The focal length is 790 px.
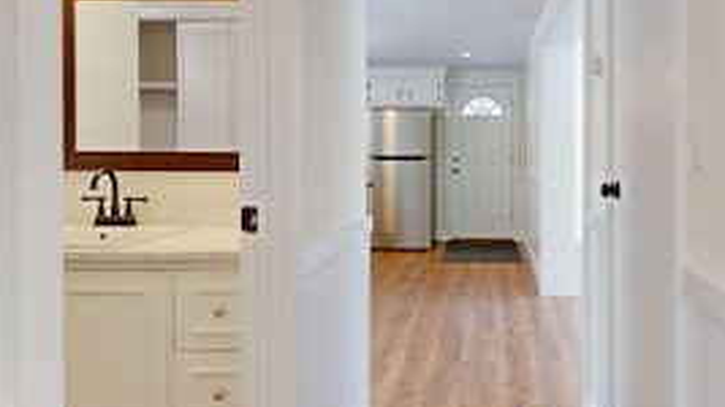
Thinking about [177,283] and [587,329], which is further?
[587,329]

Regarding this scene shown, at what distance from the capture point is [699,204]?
1538mm

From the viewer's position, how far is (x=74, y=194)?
3056 mm

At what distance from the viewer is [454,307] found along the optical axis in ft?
19.4

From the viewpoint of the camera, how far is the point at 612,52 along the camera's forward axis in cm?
261

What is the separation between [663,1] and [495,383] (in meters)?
2.60

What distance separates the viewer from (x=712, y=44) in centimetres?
143

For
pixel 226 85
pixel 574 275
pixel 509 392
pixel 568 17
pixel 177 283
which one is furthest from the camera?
pixel 574 275

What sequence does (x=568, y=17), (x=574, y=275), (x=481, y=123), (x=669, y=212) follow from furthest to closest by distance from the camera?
(x=481, y=123)
(x=574, y=275)
(x=568, y=17)
(x=669, y=212)

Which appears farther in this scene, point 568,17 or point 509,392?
point 568,17

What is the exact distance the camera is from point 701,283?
1.48 metres

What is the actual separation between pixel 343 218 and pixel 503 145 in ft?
24.7

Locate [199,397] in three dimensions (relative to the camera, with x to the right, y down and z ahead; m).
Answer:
(-0.46, 0.56, 2.45)

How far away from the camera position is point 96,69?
3.05m

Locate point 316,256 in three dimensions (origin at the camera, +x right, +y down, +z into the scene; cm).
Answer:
(-11, 13, 209)

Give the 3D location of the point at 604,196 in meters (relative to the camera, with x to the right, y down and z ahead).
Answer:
(0.89, -0.03, 2.80)

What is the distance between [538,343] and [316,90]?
3139 millimetres

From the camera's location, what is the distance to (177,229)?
2948 mm

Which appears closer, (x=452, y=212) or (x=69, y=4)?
(x=69, y=4)

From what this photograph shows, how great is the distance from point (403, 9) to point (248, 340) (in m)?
4.10

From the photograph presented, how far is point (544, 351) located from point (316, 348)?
2772mm

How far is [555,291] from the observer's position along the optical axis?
6.28 m

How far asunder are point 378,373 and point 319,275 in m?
2.23
